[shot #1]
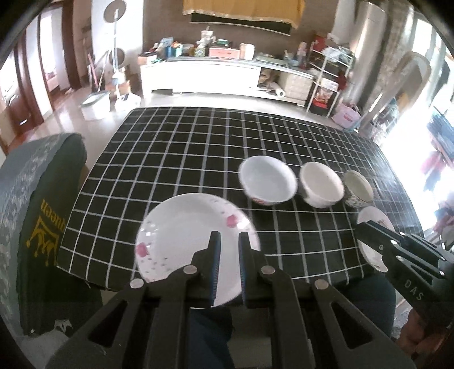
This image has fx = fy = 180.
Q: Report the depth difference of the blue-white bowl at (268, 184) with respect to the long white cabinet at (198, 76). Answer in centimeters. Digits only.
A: -101.8
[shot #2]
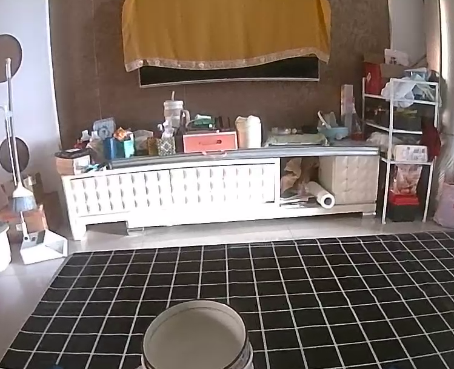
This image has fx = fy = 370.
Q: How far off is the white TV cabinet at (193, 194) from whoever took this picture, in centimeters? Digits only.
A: 196.8
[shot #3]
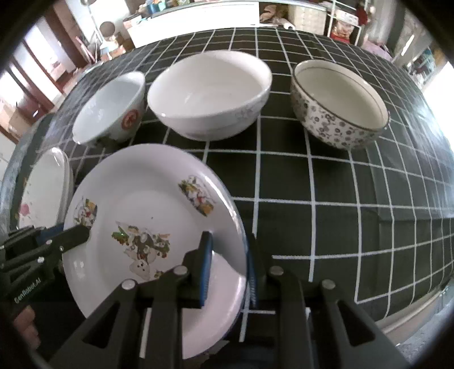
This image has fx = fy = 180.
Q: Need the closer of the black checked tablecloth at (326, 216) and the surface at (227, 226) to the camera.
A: surface at (227, 226)
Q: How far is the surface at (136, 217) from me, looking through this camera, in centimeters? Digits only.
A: 14.1
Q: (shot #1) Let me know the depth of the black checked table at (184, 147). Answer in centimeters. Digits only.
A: 43.3
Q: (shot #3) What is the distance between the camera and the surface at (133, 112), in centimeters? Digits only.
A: 14.4
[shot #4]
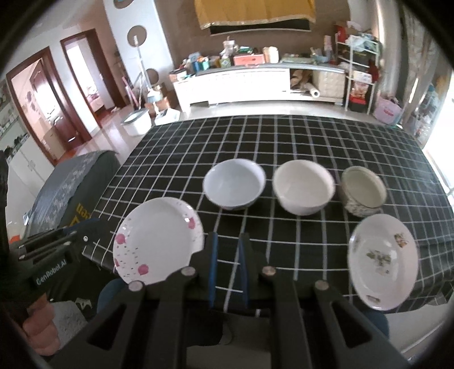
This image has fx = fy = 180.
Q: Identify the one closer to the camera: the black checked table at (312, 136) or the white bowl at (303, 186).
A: white bowl
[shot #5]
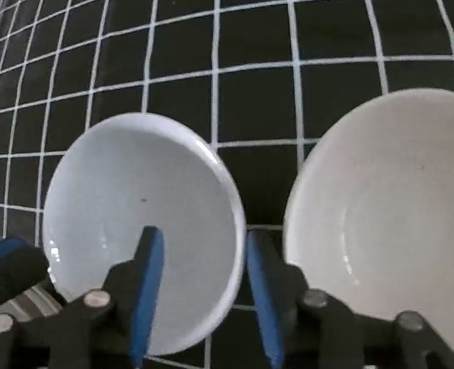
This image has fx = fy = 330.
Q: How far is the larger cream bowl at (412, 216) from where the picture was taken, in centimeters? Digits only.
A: 14.3
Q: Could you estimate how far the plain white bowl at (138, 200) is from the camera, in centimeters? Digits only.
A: 18.8
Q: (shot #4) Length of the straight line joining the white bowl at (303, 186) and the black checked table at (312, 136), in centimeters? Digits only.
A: 22.4
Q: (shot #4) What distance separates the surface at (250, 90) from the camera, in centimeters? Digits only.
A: 148.7
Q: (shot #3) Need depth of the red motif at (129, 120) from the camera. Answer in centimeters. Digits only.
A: 14.7
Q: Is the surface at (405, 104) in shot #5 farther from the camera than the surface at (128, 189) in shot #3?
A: nope
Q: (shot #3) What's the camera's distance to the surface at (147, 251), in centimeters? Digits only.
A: 13.2
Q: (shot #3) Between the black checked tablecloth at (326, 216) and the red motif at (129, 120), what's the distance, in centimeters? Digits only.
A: 21.4
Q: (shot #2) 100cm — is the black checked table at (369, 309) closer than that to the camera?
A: yep
